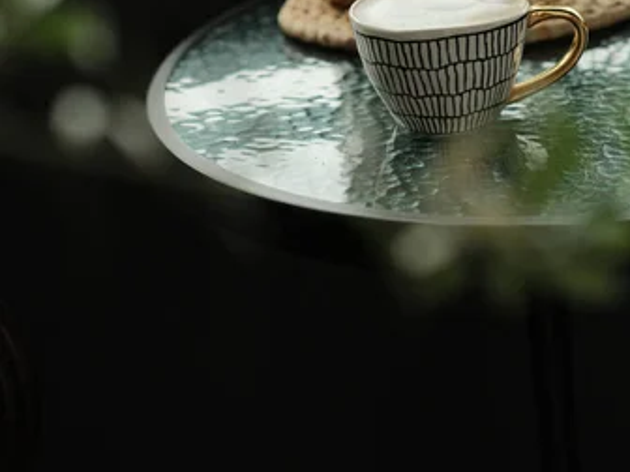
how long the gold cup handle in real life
About 0.2 feet.
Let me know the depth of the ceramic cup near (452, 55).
About 5.0 feet.
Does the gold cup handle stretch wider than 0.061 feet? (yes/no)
Yes.
